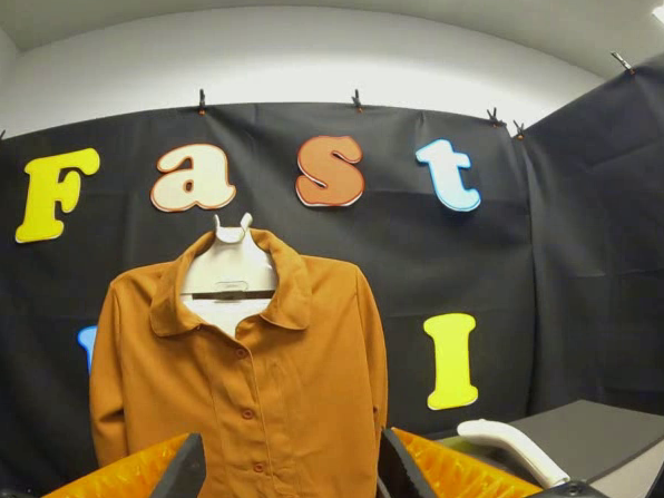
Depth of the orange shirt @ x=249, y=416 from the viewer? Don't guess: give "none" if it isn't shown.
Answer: 0.420 meters.
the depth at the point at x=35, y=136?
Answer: 0.922 meters.
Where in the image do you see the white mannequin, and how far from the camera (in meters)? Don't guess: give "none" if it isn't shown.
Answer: x=230, y=273, 0.496 meters
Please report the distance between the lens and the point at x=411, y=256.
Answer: 1.045 meters.
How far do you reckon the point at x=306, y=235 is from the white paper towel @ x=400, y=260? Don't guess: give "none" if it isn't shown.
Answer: none
